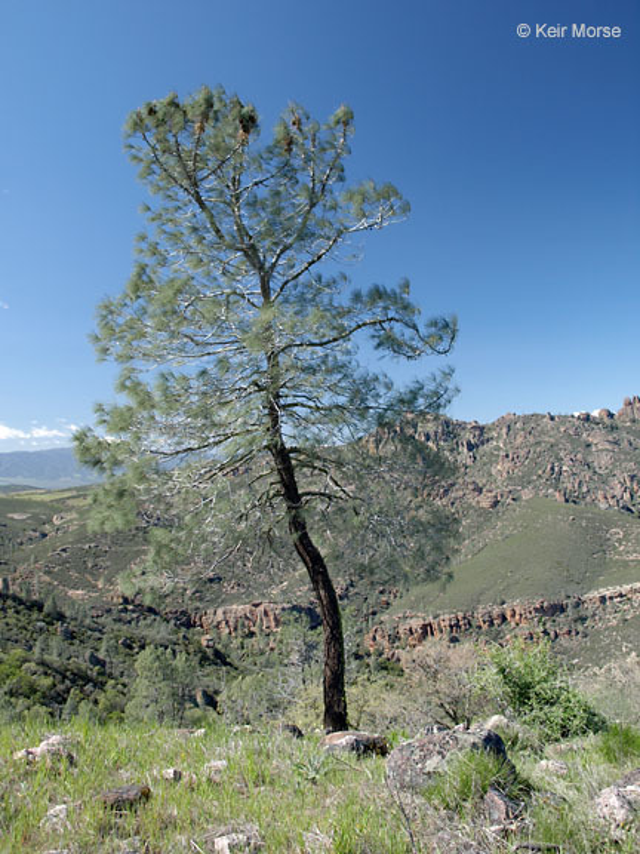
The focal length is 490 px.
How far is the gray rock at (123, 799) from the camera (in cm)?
206.4
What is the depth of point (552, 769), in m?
2.57
